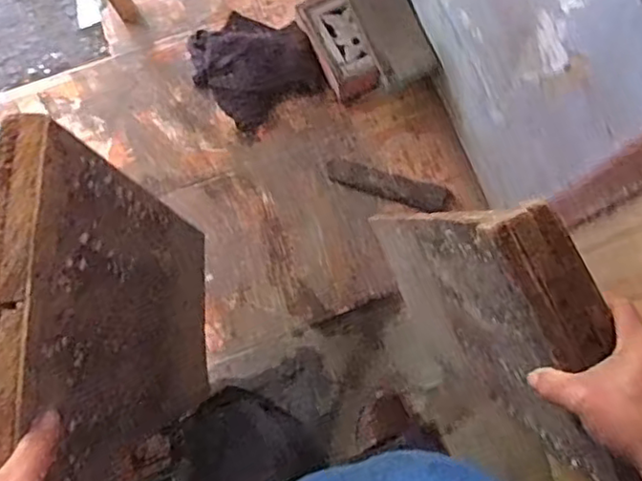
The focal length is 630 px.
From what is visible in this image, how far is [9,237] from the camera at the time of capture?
1.507 feet

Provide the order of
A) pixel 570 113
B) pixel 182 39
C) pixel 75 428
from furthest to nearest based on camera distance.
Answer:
1. pixel 182 39
2. pixel 570 113
3. pixel 75 428

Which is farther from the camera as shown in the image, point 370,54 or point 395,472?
point 370,54

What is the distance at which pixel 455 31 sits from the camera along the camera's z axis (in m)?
1.24

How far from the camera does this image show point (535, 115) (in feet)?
3.44

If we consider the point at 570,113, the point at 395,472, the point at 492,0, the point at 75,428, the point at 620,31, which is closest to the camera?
the point at 395,472

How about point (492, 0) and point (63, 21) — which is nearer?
point (492, 0)

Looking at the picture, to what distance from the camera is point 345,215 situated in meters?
1.50

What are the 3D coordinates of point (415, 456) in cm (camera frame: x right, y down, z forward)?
(7.3, 16.4, 51.6)

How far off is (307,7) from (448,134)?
461 millimetres

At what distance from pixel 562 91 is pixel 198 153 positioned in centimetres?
90.1

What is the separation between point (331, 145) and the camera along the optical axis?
1515 mm

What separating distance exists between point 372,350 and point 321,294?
0.17 metres

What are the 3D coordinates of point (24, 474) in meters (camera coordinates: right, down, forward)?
(-0.188, 0.146, 0.424)

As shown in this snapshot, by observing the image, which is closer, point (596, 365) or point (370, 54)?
point (596, 365)

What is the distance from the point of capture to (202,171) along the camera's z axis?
1.53 metres

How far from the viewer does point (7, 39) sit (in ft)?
5.50

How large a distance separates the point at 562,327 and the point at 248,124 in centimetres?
114.5

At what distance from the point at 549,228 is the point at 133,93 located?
4.242 feet

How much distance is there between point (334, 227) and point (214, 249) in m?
0.29

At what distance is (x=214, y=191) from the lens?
151.7cm

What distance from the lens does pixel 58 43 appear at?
5.426 feet

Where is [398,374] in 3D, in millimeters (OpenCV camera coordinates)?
(170, 284, 1418)
